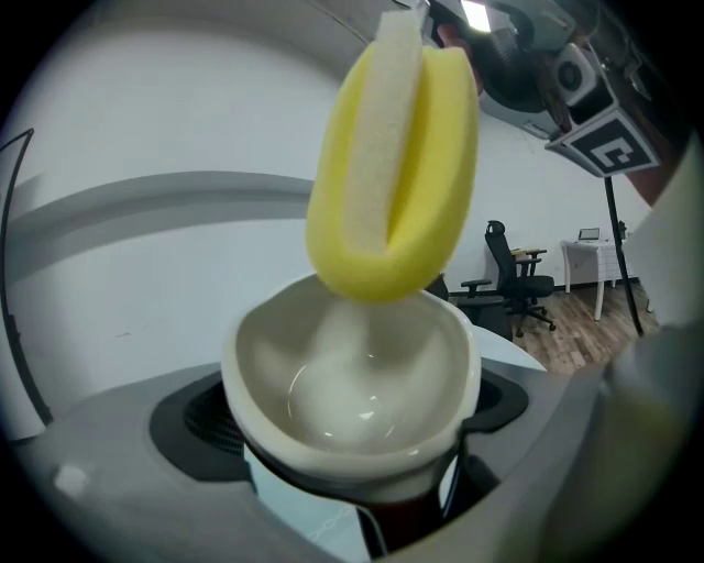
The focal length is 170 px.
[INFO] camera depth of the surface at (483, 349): 35.2 cm
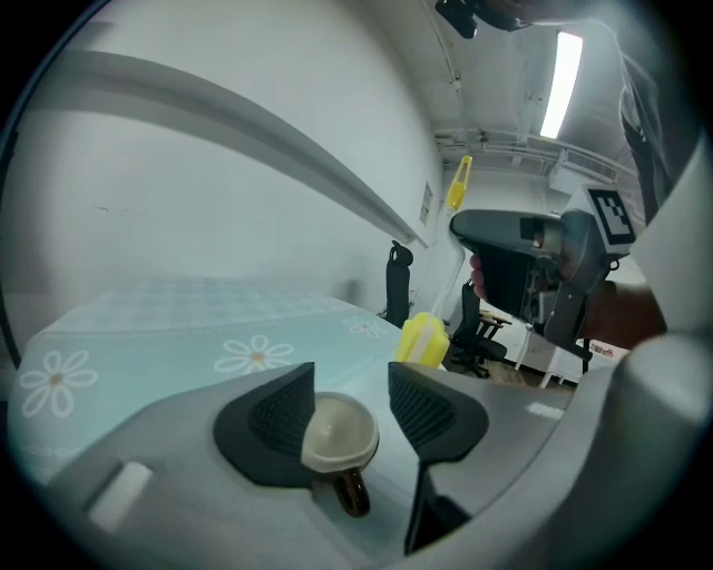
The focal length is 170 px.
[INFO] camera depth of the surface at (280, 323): 43.9 cm
